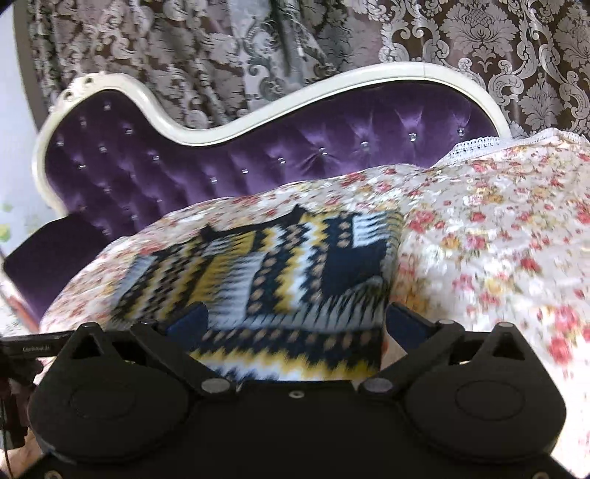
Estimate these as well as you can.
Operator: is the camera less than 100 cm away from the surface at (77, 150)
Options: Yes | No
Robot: Yes
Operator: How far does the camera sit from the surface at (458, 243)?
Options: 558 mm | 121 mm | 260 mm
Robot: 260 mm
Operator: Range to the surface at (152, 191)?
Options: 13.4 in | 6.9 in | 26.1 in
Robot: 26.1 in
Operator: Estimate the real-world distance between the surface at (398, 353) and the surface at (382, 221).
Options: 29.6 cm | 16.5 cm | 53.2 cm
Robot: 16.5 cm
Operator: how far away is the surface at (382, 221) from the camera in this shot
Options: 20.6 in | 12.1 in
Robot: 12.1 in
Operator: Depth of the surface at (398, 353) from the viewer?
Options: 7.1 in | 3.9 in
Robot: 7.1 in
